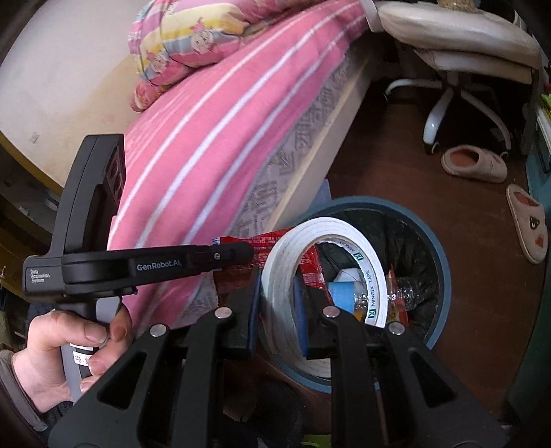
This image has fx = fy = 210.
> how far away is the point at (106,255) from the camera in this shot
About 3.1 inches.
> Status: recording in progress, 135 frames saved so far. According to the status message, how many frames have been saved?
The status message says 135 frames have been saved.
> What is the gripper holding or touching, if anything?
A white ring-shaped roll
> between the point at (432,176) and the point at (147,170) which is further from camera
The point at (432,176).
> Depth reading at the white tape roll at (292,247)?
About 4.6 inches.
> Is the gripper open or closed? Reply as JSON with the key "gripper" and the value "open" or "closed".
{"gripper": "closed"}
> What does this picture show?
A black hand-held gripper is over a round bin of rubbish on a dark floor, next to a bed with pink striped bedding, with a pair of slippers and a swivel chair nearby.
> How much distance separates the camera from the point at (266,77)?
About 13.7 inches.
